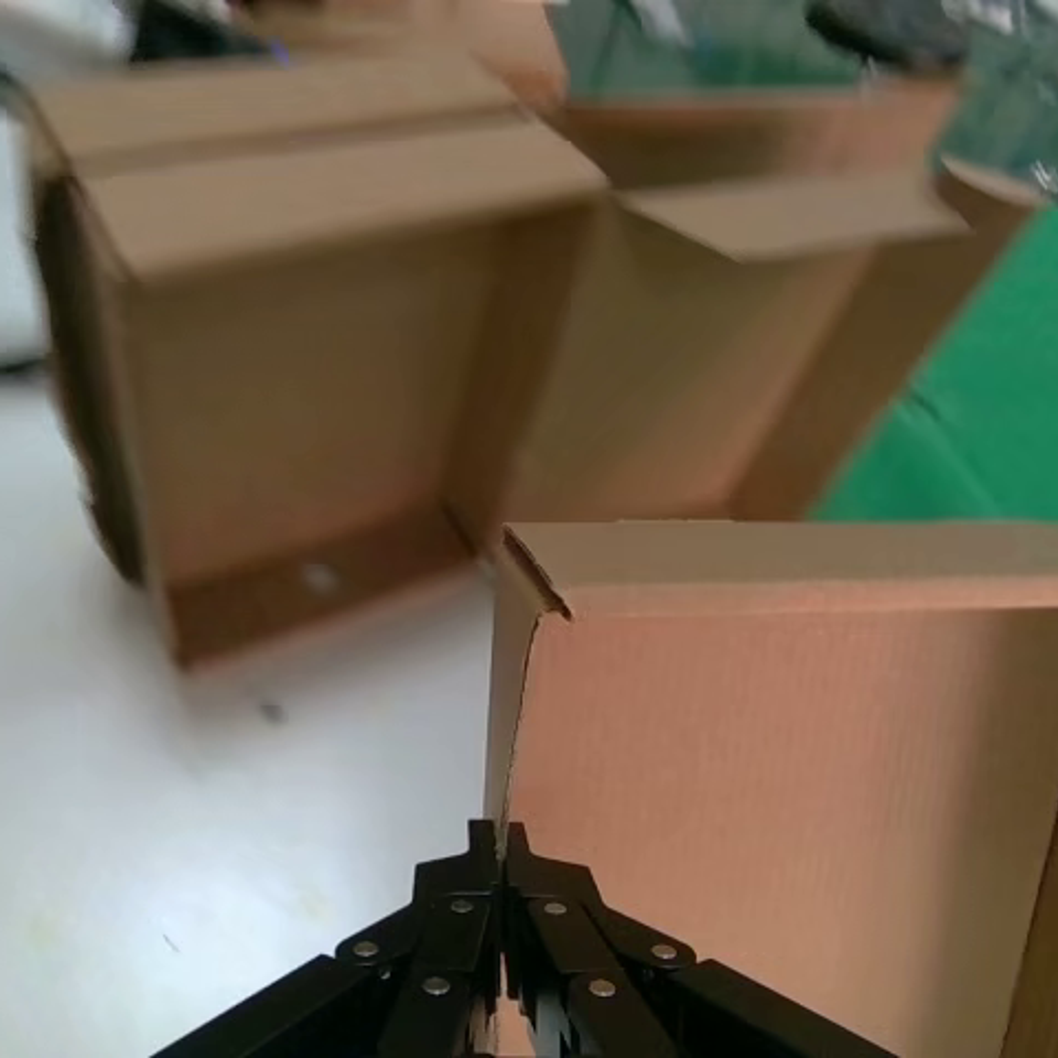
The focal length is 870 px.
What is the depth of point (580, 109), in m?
0.329
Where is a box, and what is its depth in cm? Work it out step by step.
Pixel: (369, 325)
Endpoints: (60, 384), (1026, 215)
Size in the image = sqrt((1026 - 60)^2 + (384 - 215)^2) = 981 px
True size: about 40.3 cm
Depth = focal length * true size / size in the image = 870 * 40.3 / 981 = 35.7 cm
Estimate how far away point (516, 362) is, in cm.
38.3
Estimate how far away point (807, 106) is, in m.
0.385
